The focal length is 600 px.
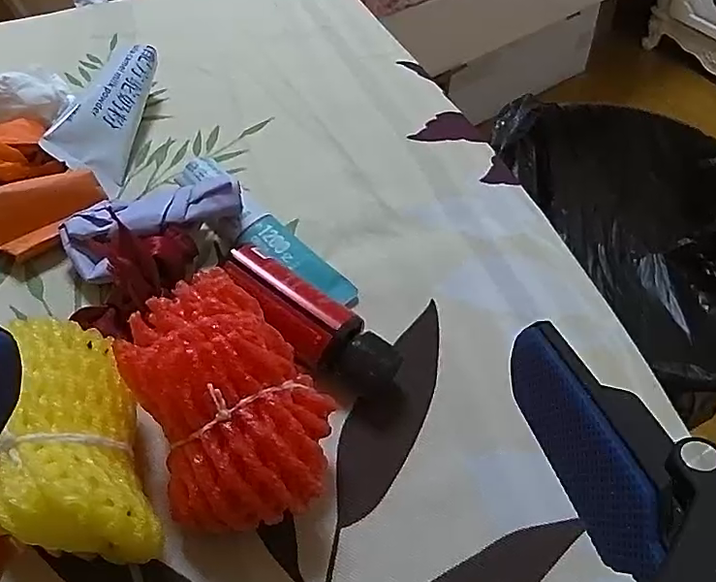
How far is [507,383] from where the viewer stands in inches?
8.51

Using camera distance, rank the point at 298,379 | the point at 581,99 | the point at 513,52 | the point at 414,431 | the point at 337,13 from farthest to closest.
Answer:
the point at 581,99, the point at 513,52, the point at 337,13, the point at 414,431, the point at 298,379

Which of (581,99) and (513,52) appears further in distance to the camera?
(581,99)

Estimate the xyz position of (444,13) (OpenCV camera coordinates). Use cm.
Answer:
(16.3, -47.6, 96.3)

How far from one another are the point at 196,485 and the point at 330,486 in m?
0.050

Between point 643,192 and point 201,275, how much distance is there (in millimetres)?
429

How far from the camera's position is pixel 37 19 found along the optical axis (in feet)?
1.204

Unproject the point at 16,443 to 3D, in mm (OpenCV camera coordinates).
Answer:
(-83, 43, 130)

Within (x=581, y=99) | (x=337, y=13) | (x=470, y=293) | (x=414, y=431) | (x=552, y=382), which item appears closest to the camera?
(x=552, y=382)

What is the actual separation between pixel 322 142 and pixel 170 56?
128 millimetres

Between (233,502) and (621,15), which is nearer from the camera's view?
(233,502)

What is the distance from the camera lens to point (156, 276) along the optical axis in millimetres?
195

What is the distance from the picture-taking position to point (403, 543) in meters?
0.175

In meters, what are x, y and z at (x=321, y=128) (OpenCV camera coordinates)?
(-0.018, -0.083, 0.299)

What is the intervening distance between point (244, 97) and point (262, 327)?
0.644ft

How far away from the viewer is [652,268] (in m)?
0.475

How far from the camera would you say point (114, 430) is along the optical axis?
0.152m

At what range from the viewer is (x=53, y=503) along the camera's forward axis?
120 millimetres

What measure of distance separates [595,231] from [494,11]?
76.8 cm

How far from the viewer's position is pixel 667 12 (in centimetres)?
161.8

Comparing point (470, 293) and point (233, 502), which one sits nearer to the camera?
point (233, 502)

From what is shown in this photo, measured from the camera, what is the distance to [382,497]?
0.184 meters

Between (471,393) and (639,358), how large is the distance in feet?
0.266
